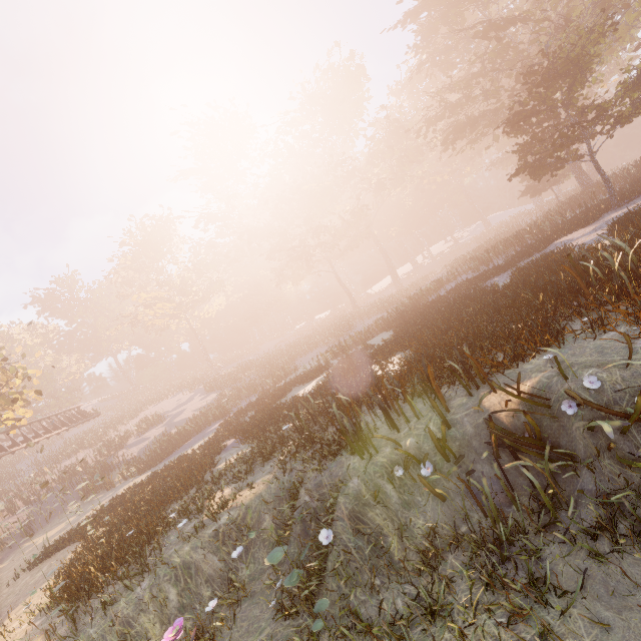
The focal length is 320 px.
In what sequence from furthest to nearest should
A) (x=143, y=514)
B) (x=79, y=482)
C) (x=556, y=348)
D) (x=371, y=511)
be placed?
(x=79, y=482)
(x=143, y=514)
(x=556, y=348)
(x=371, y=511)

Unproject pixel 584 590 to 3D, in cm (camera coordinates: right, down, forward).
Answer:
(277, 284, 337)

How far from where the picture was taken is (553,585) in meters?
3.37

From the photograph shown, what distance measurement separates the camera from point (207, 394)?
40.3m

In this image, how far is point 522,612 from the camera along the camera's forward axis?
3406 mm

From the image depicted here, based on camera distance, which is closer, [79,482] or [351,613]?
[351,613]

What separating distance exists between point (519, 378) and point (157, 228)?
185ft

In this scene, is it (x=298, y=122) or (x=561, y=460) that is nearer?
(x=561, y=460)

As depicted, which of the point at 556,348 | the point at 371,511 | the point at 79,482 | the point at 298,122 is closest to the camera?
the point at 371,511

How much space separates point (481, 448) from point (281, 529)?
4623mm

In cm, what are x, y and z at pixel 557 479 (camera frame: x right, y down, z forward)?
(348, 233, 471)

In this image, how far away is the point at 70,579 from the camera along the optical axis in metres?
8.27

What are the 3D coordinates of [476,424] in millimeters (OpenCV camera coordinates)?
(2777, 1848, 5715)

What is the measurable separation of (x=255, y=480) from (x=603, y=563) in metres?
7.20

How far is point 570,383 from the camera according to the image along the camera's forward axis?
15.9 ft

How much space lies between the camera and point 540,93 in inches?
638

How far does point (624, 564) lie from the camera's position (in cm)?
338

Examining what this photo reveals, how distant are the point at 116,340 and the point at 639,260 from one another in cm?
9148

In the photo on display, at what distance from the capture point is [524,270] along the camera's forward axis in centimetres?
1386

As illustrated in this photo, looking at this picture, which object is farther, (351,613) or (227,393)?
(227,393)

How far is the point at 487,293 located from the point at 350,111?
49.8m

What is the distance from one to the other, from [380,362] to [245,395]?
2207 cm

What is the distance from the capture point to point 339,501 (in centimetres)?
547
